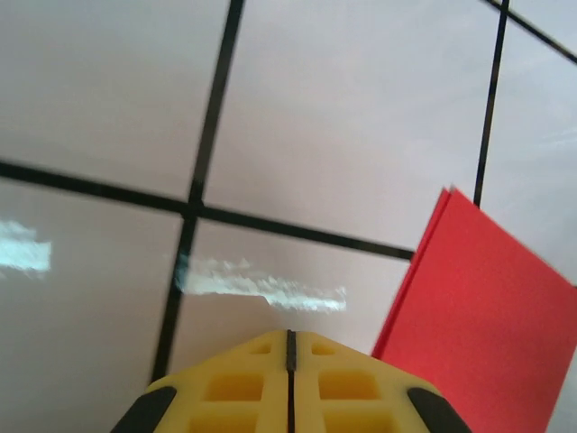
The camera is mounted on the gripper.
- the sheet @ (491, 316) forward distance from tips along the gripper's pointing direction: 3.5 cm
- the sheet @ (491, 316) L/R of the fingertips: right
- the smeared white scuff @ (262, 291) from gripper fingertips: 1.7 cm
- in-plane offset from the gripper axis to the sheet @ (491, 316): right: 7.6 cm, then down: 2.0 cm
